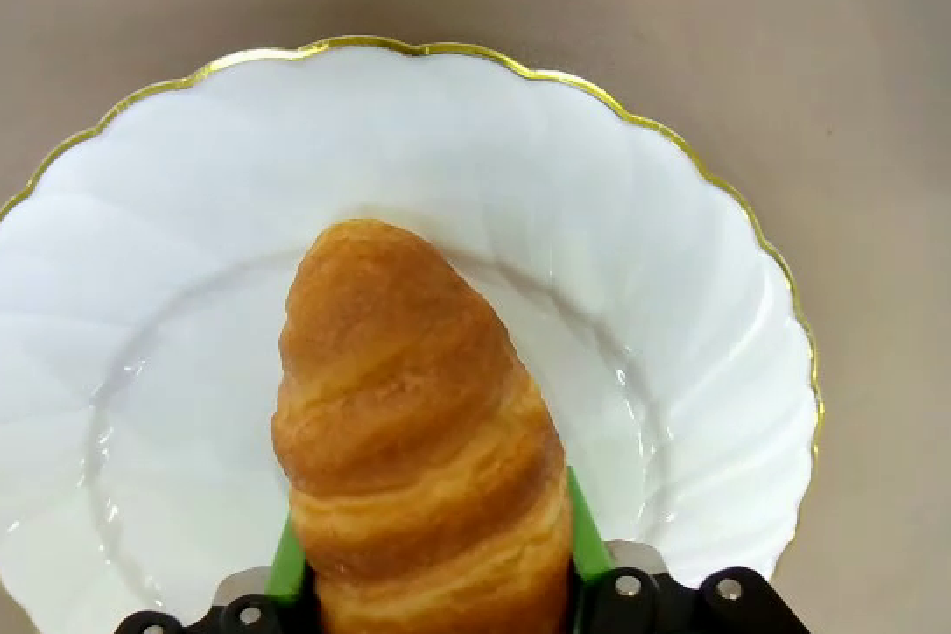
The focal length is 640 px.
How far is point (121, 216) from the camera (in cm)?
11.1
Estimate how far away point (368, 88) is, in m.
0.100
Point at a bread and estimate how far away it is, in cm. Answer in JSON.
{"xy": [417, 470], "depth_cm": 10.6}
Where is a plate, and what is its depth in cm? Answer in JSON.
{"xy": [76, 328], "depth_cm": 12.3}
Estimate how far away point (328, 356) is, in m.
0.106
